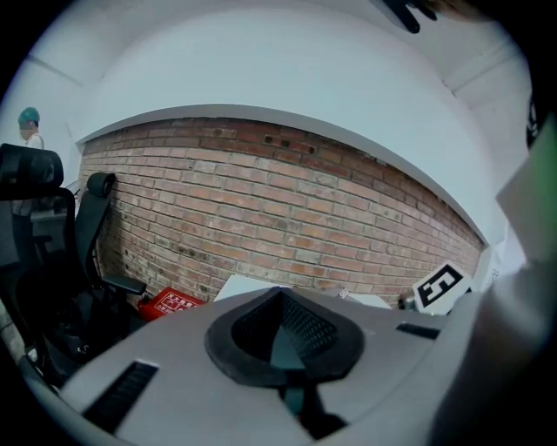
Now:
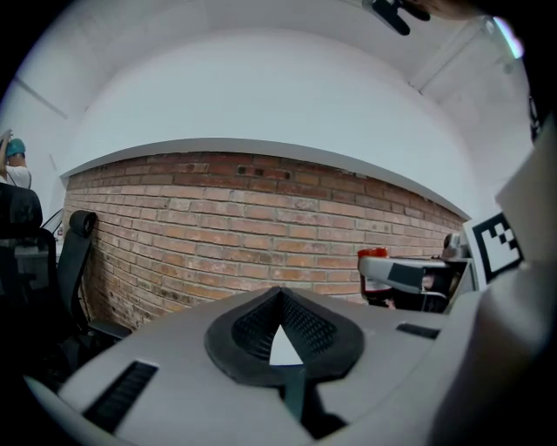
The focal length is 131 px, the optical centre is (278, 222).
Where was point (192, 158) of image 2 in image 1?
[220, 123]
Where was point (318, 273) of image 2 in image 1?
[328, 245]
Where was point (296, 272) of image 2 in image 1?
[308, 241]
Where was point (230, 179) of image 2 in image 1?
[256, 146]
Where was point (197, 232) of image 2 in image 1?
[221, 194]
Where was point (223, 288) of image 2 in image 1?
[239, 248]
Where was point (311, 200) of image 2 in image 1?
[331, 177]
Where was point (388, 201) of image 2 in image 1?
[403, 192]
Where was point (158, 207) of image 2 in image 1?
[183, 168]
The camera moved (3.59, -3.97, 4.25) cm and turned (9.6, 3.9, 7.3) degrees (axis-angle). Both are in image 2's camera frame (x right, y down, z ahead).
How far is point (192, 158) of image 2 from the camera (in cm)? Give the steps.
Same point in image 1: (220, 123)
Lens distortion: too large to triangulate
Depth by eye ~ 51.2 cm
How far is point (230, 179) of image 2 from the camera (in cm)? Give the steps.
Same point in image 1: (256, 146)
Lens distortion: too large to triangulate
Depth by eye ~ 51.8 cm
